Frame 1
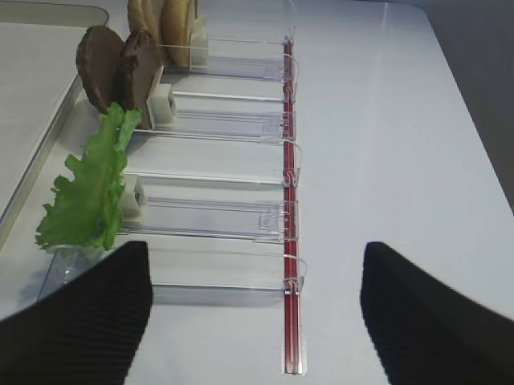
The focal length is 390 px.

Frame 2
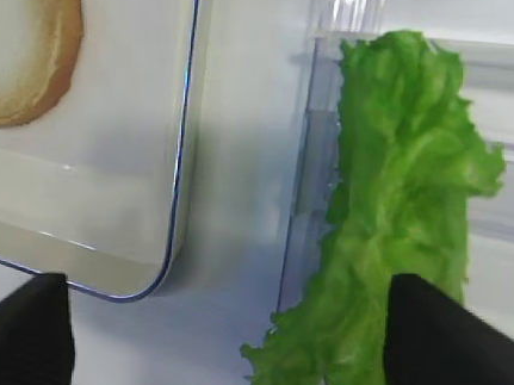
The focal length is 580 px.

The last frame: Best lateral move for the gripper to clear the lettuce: left.
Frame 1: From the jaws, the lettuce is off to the left as seen in the photo.
